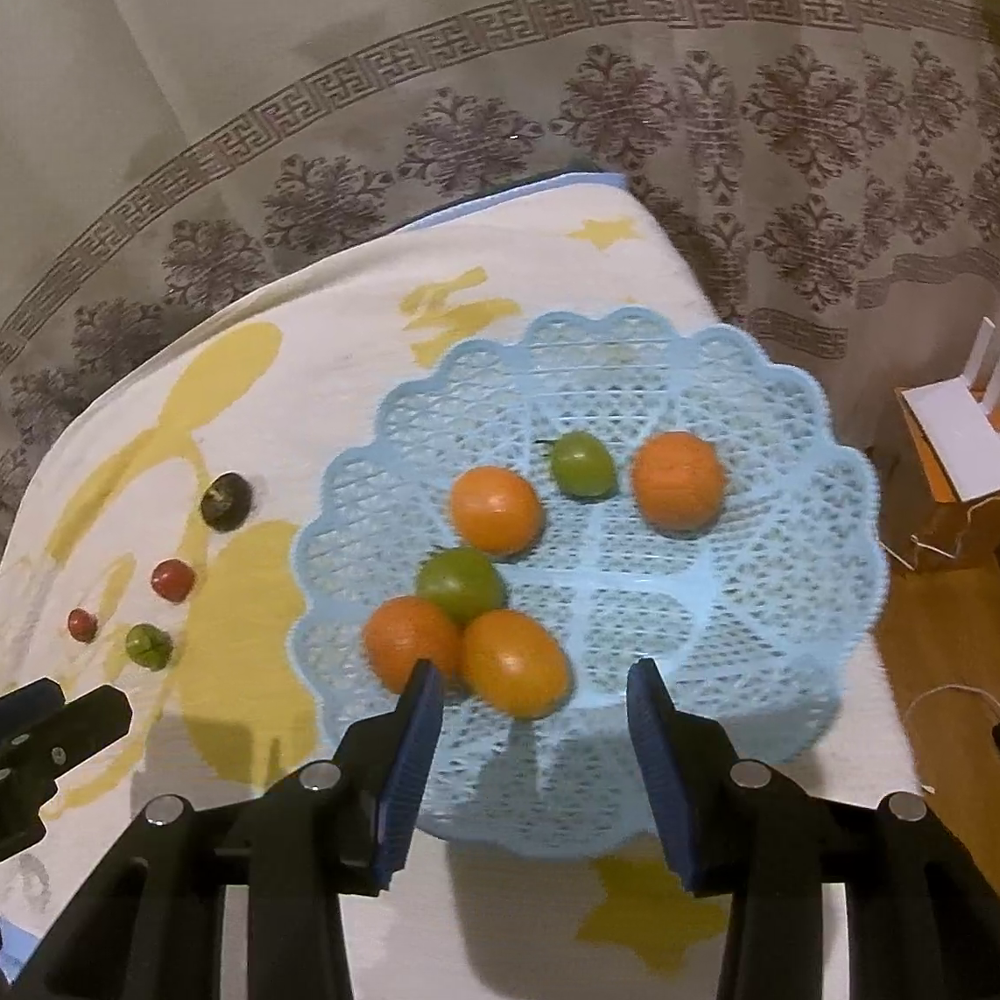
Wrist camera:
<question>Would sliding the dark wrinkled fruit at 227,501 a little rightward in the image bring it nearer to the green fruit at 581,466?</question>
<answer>Yes.</answer>
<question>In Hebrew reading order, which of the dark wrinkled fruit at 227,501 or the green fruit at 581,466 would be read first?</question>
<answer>The green fruit.</answer>
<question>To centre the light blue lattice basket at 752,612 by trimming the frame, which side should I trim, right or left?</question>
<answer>Left.</answer>
